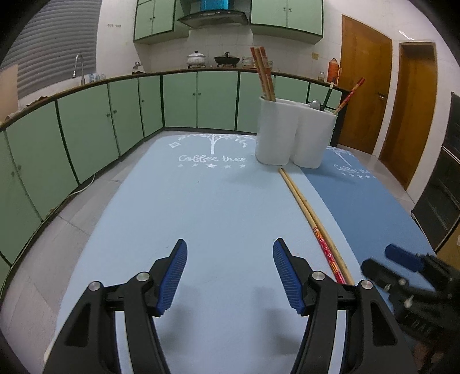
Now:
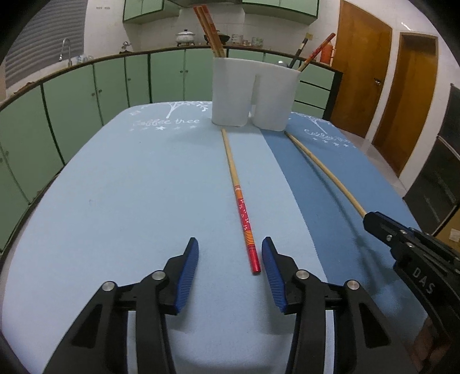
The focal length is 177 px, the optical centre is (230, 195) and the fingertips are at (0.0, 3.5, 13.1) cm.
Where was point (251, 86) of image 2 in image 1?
[295, 129]
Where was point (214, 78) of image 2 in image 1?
[261, 119]
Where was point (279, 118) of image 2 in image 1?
[317, 158]
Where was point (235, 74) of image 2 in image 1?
[283, 118]
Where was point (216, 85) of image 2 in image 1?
[264, 126]
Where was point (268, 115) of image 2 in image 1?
[307, 154]
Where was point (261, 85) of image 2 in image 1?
[303, 128]
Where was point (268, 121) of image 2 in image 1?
[308, 160]
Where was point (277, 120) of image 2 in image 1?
[314, 160]
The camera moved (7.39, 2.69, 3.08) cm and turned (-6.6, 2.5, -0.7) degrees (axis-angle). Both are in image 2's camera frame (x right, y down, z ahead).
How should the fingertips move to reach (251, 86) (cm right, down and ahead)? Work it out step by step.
Same point in image 1: (295, 129)
Lens distortion: too large to triangulate
Depth: about 24.8 cm
Right of the camera: about 3.6 cm
Down from the camera: about -17.8 cm
Offset = (right, down, depth) - fingertips = (3.6, -17.8, 24.8) - (0.0, 3.5, 13.1) = (3.6, -21.3, 11.7) cm
Between the fingers? no
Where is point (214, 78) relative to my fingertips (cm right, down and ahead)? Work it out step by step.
Same point in image 1: (261, 119)
Lens distortion: too large to triangulate
Depth: about 24.0 cm
Right of the camera: about -2.6 cm
Down from the camera: about -19.0 cm
Offset = (right, down, depth) - fingertips = (-2.6, -19.0, 24.0) - (0.0, 3.5, 13.1) = (-2.6, -22.5, 10.9) cm
Between the fingers? no
